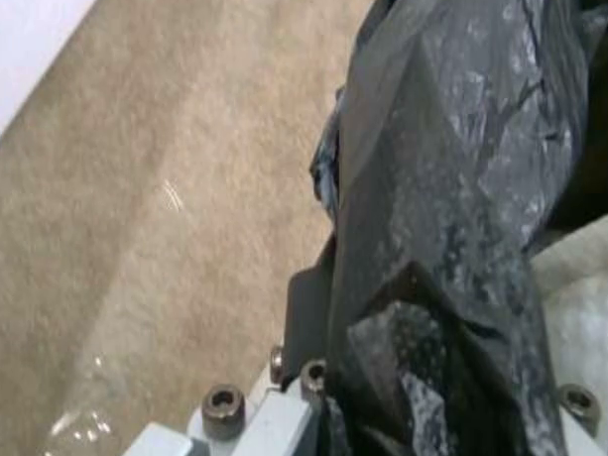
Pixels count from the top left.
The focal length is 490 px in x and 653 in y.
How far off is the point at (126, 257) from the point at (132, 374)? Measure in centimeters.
around 9.7 centimeters
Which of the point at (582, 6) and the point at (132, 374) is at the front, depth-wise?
the point at (582, 6)
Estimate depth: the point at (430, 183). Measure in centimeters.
around 9.6 centimeters
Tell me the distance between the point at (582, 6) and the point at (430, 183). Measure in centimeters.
around 8.2 centimeters
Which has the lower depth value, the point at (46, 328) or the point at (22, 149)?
the point at (46, 328)
